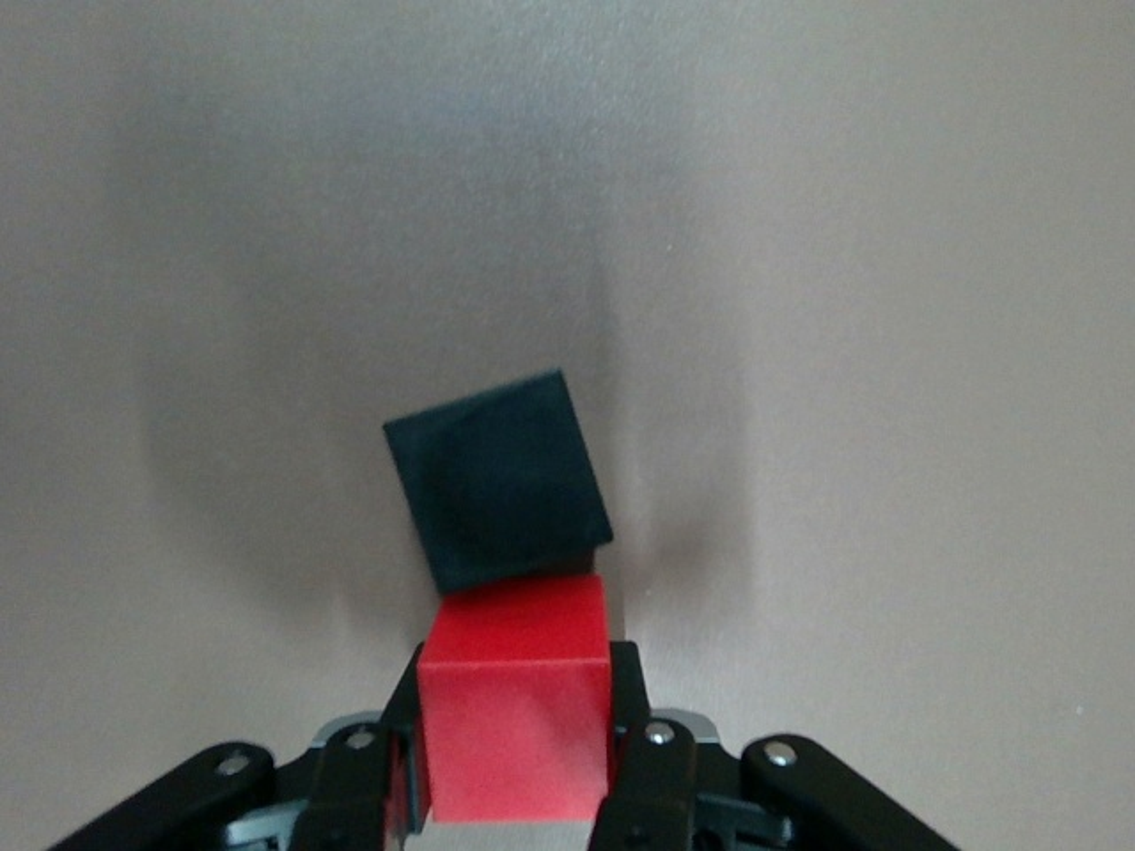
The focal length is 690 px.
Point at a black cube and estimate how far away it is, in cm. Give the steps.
Position in the image: (497, 479)
Endpoints: (471, 396), (527, 574)
Size in the image = sqrt((527 - 471)^2 + (574 - 396)^2) = 187 px
Real size: about 3.4 cm
Depth = focal length * real size / size in the image = 690 * 3.4 / 187 = 12.5 cm
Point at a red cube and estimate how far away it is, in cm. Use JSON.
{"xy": [518, 720], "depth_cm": 11.8}
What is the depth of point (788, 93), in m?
0.159
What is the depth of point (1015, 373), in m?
0.166
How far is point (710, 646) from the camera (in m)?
0.167
